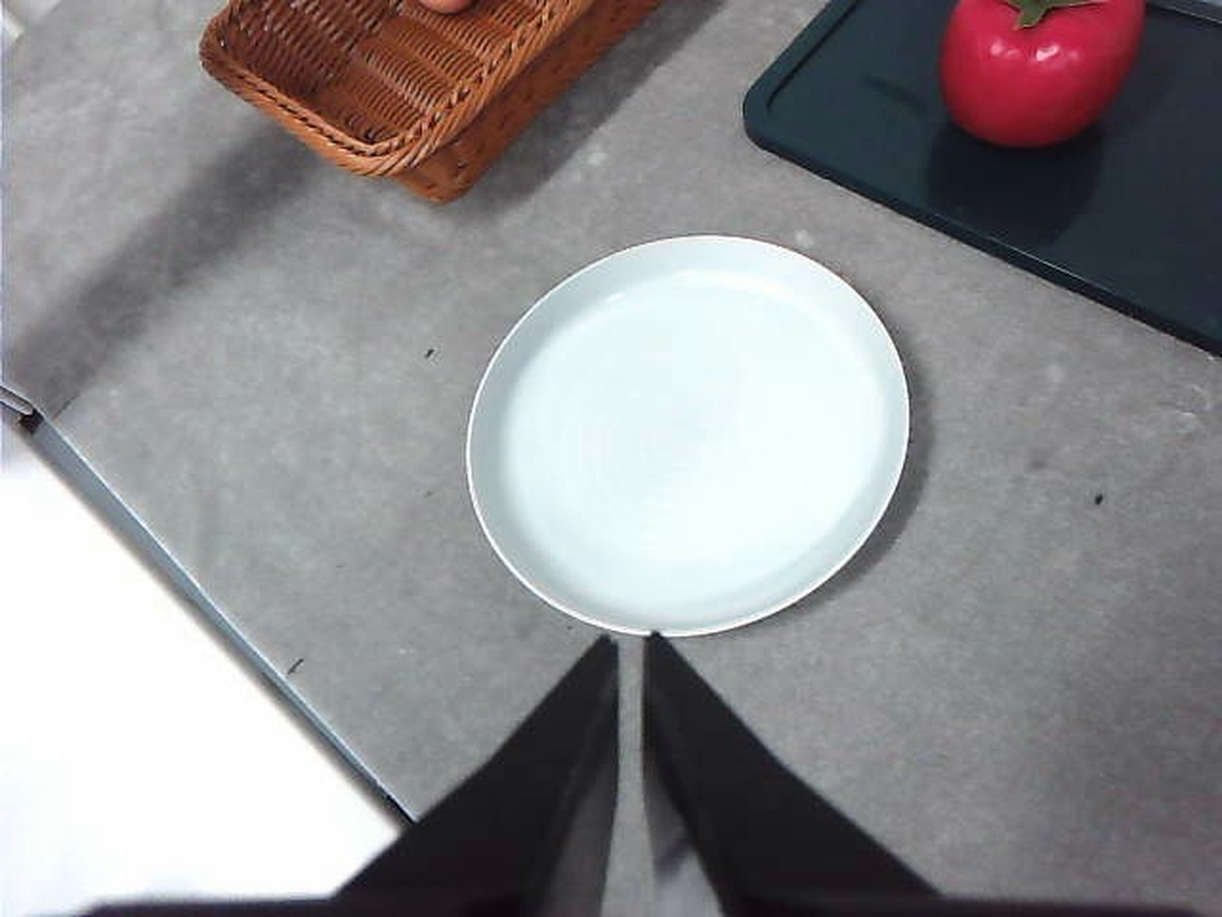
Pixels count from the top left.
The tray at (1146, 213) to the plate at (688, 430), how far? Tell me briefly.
Roughly 8.3 inches.
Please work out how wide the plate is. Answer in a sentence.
My estimate is 7.3 inches.
